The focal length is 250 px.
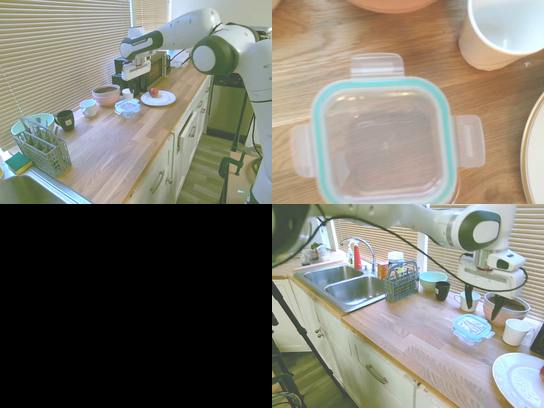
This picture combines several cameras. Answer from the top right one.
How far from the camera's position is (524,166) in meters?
0.293

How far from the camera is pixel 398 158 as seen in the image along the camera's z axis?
29.8 cm

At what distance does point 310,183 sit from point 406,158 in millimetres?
113

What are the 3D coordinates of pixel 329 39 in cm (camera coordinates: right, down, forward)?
(-9.9, -7.7, 31.1)

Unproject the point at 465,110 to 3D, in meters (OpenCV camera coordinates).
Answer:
(0.065, 0.008, 0.311)

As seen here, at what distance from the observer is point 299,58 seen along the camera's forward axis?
0.307 meters

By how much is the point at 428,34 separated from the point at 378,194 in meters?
0.201

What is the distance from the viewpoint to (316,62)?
1.008 feet

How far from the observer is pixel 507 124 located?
12.29 inches

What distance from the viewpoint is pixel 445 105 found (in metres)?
0.307

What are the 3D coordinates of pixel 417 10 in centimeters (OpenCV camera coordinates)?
(0.7, -11.6, 32.1)

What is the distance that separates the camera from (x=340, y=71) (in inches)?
12.12

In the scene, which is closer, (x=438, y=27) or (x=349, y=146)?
(x=349, y=146)

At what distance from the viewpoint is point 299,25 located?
31.1 centimetres

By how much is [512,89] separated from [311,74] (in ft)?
0.803

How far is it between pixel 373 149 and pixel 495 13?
21.6 centimetres

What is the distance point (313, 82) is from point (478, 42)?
0.194m

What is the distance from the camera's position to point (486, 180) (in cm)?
30.4

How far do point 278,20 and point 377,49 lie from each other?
4.85 inches

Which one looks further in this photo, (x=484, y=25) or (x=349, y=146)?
(x=484, y=25)
